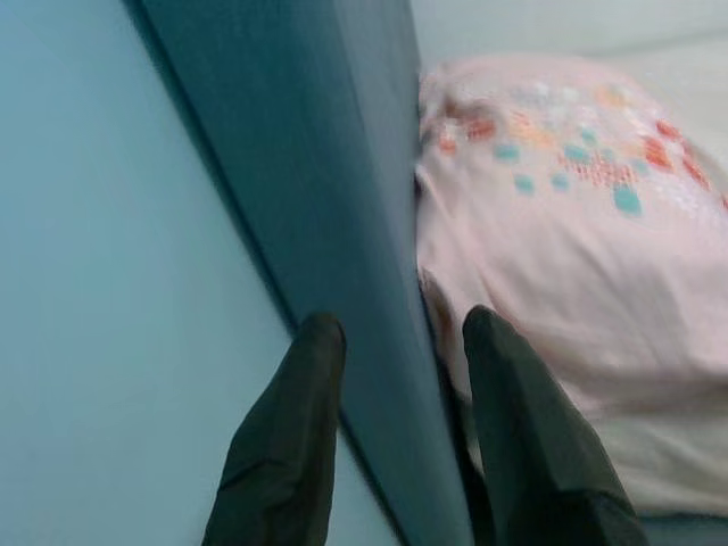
please estimate depth for the surface at (x=353, y=427)
No need to be exact.
roughly 397 mm
For my depth test, please say which of the surface at (x=468, y=142) and the surface at (x=537, y=82) is the farther object.
the surface at (x=537, y=82)
Please compare the surface at (x=622, y=151) and the surface at (x=276, y=377) and say which is nearer to the camera.
the surface at (x=276, y=377)
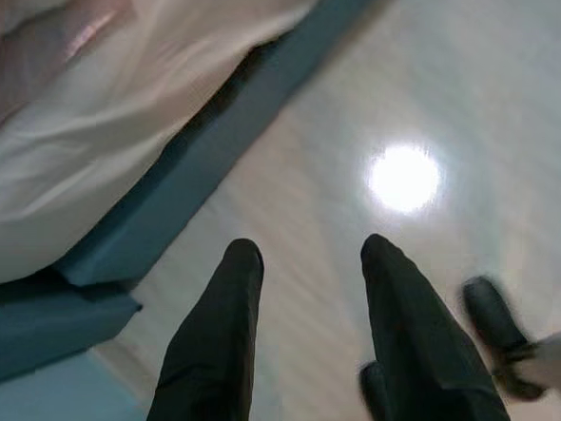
please estimate depth for the surface at (x=109, y=187)
No need to be exact.
roughly 362 mm
For my depth test, please say which of the surface at (x=237, y=39) and the surface at (x=333, y=257) is the farther object.
the surface at (x=333, y=257)
